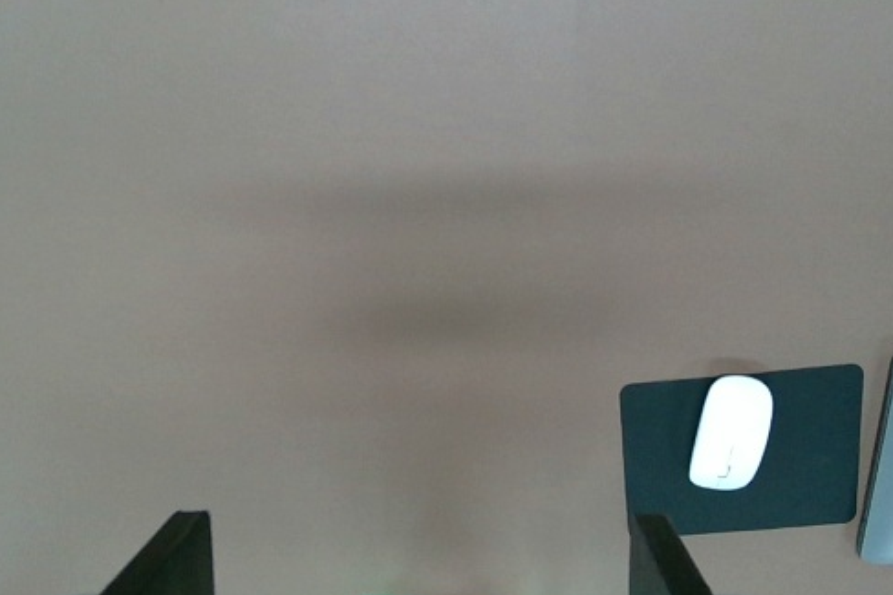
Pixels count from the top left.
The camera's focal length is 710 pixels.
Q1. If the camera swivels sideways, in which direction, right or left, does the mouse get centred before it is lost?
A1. right

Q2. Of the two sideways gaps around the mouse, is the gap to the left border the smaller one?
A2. no

